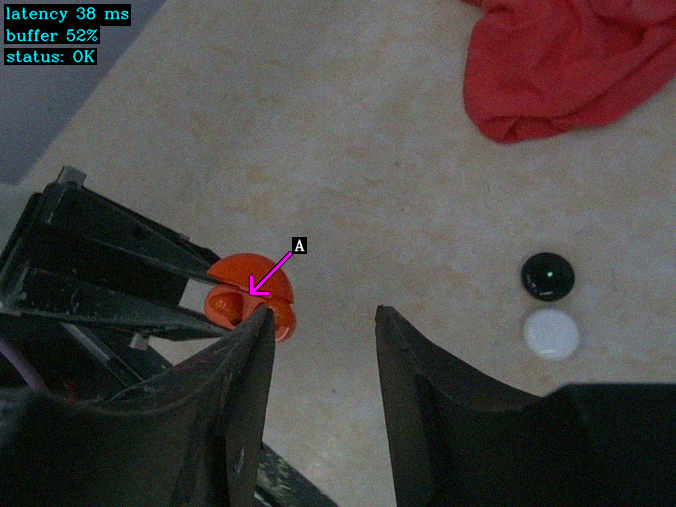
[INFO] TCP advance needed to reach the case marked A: 36 mm.
